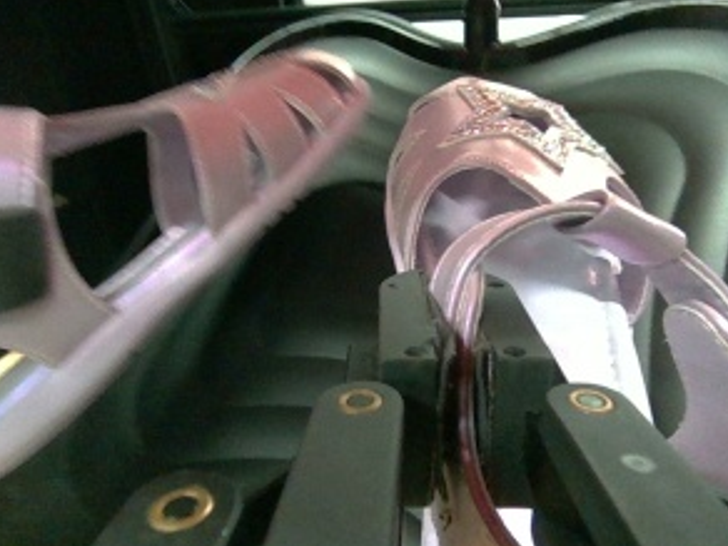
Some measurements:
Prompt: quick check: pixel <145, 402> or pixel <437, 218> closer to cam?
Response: Pixel <437, 218>.

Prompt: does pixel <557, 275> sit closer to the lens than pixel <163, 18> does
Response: Yes.

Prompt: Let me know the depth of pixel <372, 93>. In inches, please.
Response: 10.4 inches.

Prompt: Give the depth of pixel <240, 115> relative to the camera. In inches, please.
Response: 6.6 inches.

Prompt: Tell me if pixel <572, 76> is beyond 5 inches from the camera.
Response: Yes.

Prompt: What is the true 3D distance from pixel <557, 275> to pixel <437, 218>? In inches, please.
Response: 1.3 inches.

